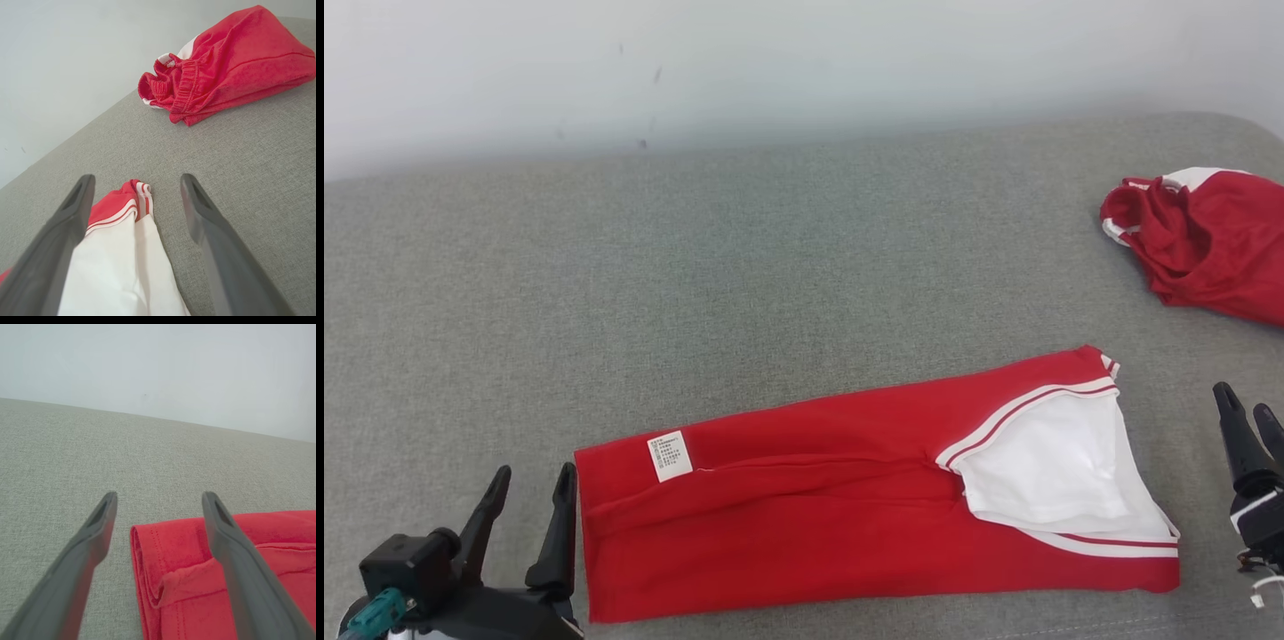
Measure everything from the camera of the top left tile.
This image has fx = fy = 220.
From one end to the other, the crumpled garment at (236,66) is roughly 18.4 cm.
